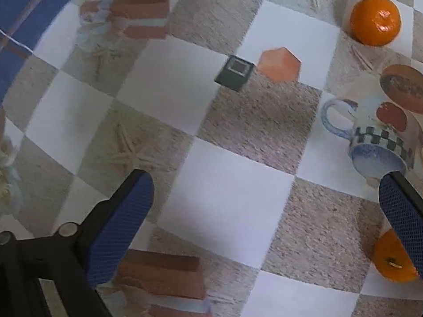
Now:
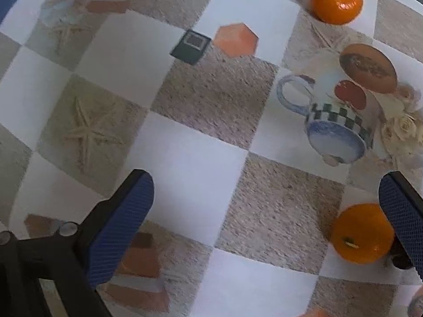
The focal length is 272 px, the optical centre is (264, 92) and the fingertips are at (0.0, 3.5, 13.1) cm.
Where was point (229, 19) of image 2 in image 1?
[271, 44]
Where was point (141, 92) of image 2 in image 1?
[186, 118]
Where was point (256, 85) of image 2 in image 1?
[301, 110]
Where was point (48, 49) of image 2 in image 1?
[87, 74]
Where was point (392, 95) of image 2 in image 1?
out of view
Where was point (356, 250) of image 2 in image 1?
[398, 269]
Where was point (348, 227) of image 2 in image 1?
[389, 247]
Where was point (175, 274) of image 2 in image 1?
[221, 296]
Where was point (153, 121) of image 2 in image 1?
[199, 148]
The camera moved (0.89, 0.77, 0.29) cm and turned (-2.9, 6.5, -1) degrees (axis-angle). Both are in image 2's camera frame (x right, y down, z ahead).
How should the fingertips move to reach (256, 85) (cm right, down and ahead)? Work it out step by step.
Same point in image 1: (301, 110)
Lens distortion: small
Without the rotation = (301, 110) rotated by (2.9, -6.5, 1) degrees = (270, 96)
Parallax in x = 270 - 256 = 14 px
Pixels from centre = 270 - 264 = 6 px
Depth = (focal length × move right - pixels from centre × move ahead) / parallax = (272 × 0.89 - 6 × 0.29) / 14 = (242.08 - 1.74) / 14 = 240.34 / 14 = 17.2 cm
Right of the camera = (x - centre x) × depth / focal length = (256 - 264) × 17.2 / 272 = -0.5 cm
Down from the camera = (y - centre y) × depth / focal length = (85 - 92) × 17.2 / 272 = -0.4 cm
Offset = (right, down, depth) - fingertips = (-0.5, -0.4, 17.2) - (0.0, 3.5, 13.1) = (-0.5, -3.9, 4.1) cm
Between the fingers? no
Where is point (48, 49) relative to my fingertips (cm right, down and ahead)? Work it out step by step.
Same point in image 1: (87, 74)
Lens distortion: too large to triangulate
Depth by eye ≈ 15.6 cm
Right of the camera ≈ -16.3 cm
Down from the camera ≈ -3.2 cm
Offset = (right, down, depth) - fingertips = (-16.3, -3.2, 15.6) - (0.0, 3.5, 13.1) = (-16.3, -6.7, 2.5) cm
Between the fingers? no
